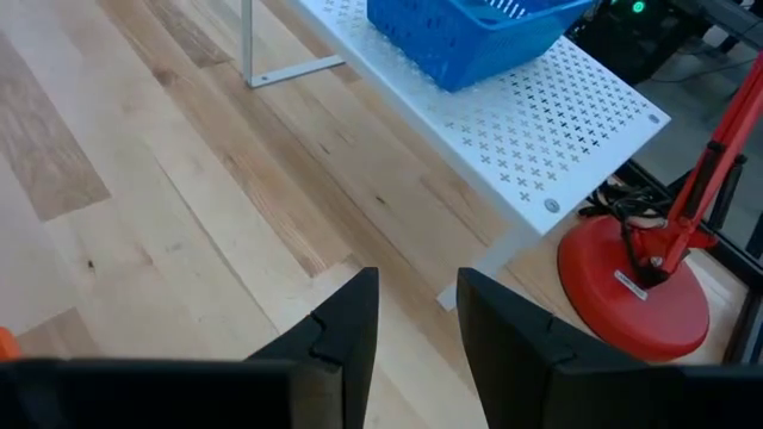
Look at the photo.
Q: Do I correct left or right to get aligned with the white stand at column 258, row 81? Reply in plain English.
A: Relative to the gripper, the white stand at column 258, row 81 is on the left.
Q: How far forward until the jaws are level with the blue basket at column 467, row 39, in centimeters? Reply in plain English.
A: Counting only the direction the gripper points, the blue basket at column 467, row 39 is ahead of the jaw tips by 15.0 centimeters.
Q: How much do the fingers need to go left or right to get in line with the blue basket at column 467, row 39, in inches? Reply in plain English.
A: To line the gripper up with the blue basket at column 467, row 39, it needs to move 1.5 inches to the right.
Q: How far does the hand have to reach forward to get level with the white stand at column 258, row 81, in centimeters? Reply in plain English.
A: Only counting the approach direction, the white stand at column 258, row 81 is forward of the fingertip plane by 34.7 centimeters.
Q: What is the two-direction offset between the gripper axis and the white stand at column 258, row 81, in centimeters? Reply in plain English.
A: To center the white stand at column 258, row 81 on the tool axis, the gripper moves 14.6 centimeters to the left and 4.5 centimeters up.
